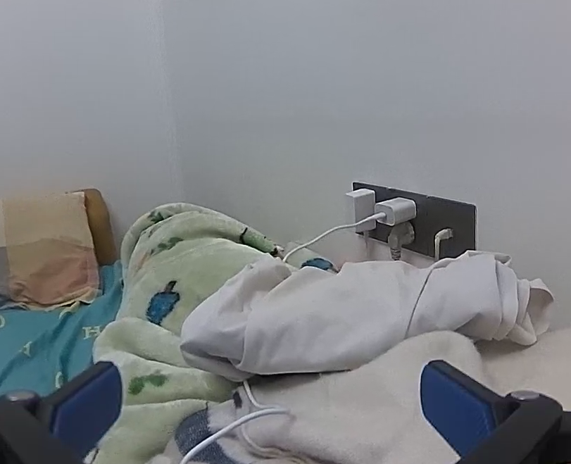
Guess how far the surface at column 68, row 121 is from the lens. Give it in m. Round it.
1.50m
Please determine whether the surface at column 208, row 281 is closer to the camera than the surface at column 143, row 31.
yes
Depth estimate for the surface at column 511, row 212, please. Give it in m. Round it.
0.57m
